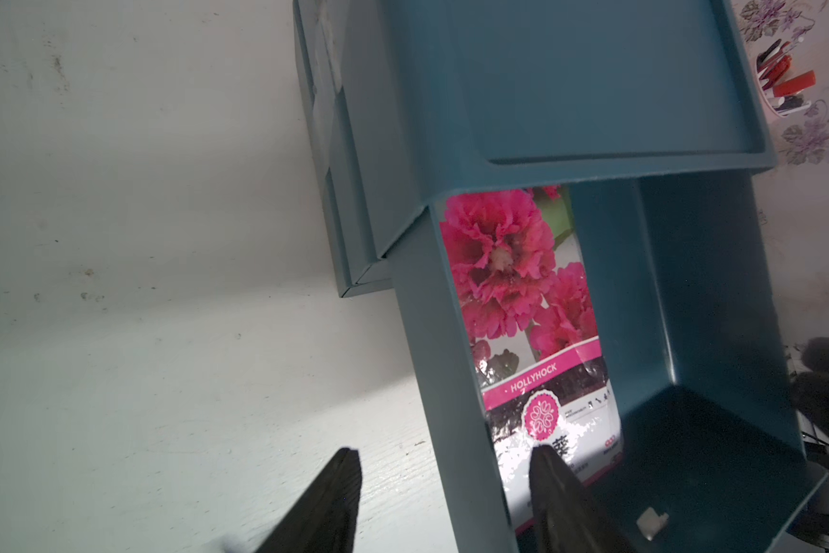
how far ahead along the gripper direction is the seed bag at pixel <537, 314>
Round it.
Approximately 8 centimeters.
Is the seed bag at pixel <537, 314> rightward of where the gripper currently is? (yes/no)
Yes.
